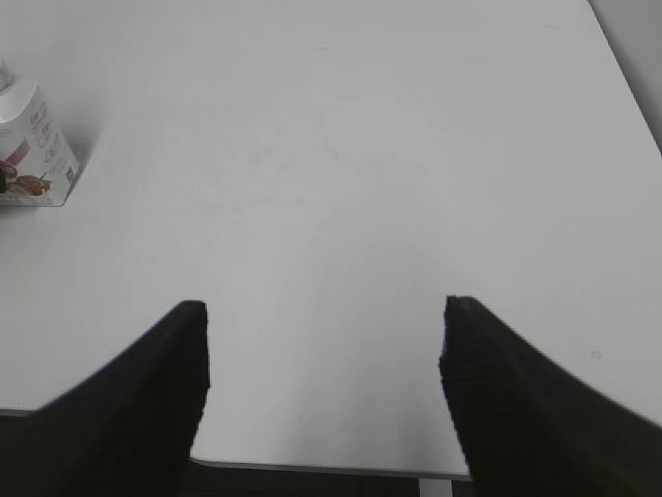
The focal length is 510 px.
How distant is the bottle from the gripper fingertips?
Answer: 35.4 centimeters
